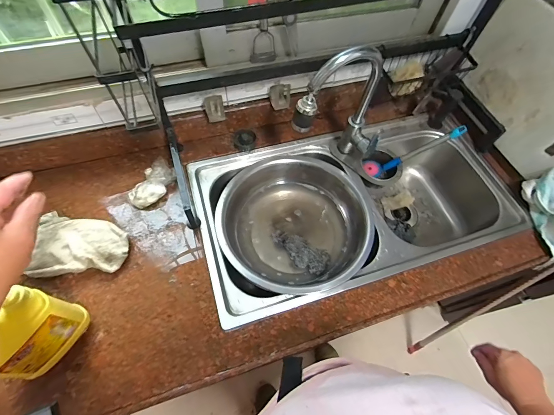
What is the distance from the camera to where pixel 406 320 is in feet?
4.195

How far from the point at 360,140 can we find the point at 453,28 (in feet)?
1.299

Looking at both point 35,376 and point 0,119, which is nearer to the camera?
point 35,376

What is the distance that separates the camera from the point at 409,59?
0.763 metres

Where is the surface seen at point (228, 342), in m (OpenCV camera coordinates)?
(-0.094, 0.262, 0.565)

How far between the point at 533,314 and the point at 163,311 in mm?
1612

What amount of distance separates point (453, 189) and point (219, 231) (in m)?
0.731

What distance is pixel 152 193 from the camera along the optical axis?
0.687 meters

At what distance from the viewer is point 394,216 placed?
0.935 m

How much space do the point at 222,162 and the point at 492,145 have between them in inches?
29.46

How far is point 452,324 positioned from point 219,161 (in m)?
1.225

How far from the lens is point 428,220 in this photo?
0.938 m

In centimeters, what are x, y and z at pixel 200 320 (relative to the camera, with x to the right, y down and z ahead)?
(-15.2, 22.4, 57.7)

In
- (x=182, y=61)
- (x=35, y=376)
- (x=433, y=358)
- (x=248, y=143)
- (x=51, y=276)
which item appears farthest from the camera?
(x=433, y=358)

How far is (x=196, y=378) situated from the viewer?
0.531 metres

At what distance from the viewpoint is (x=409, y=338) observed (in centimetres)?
125.8

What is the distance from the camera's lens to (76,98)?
2.062 ft

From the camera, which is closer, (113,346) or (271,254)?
(113,346)

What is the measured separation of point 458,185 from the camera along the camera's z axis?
0.892m

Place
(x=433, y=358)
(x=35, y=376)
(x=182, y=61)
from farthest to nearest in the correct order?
1. (x=433, y=358)
2. (x=182, y=61)
3. (x=35, y=376)

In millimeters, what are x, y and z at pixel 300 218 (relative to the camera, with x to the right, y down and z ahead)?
(66, 30, 810)

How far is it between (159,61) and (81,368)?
2.106 feet

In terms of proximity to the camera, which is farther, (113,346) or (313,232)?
(313,232)
